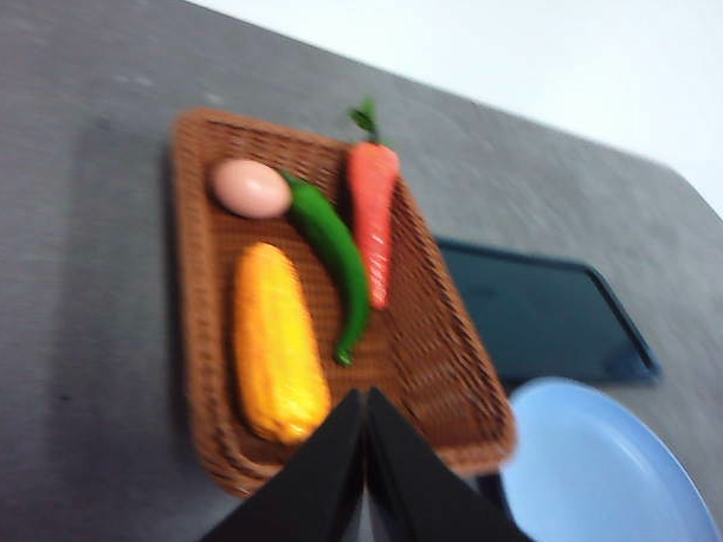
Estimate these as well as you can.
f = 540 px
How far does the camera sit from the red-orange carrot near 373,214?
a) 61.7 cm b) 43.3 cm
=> b
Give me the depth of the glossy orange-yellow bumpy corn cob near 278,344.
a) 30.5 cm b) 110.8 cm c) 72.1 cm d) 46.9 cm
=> a
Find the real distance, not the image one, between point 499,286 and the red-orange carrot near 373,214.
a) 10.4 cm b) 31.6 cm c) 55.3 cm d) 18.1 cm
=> d
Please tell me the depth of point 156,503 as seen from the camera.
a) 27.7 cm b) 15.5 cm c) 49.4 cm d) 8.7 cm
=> a
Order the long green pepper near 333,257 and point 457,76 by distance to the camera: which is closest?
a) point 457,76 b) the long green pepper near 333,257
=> b
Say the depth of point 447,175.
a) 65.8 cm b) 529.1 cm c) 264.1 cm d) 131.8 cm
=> a
